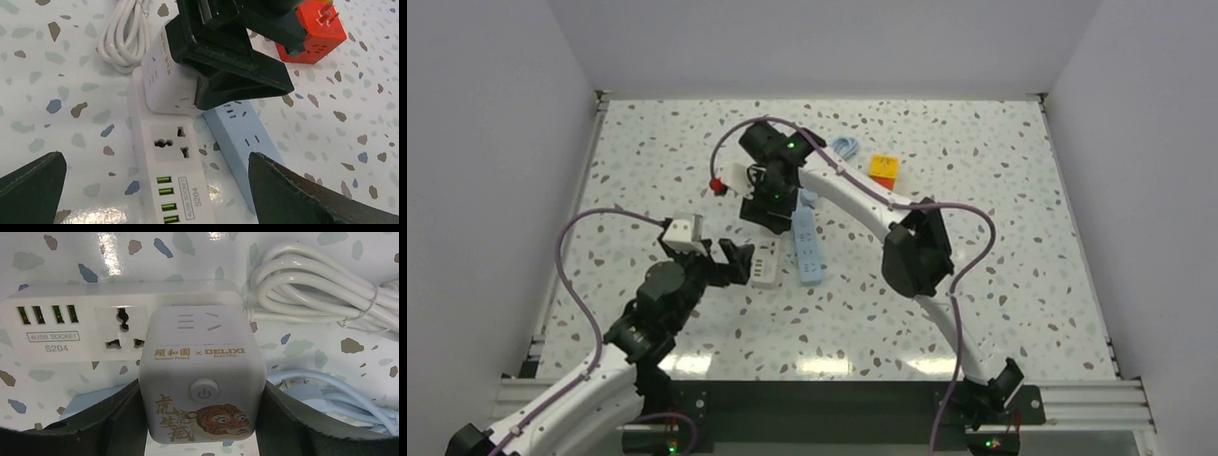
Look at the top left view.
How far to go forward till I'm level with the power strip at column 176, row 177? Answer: 5.0cm.
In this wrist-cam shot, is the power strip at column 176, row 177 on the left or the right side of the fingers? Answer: Right.
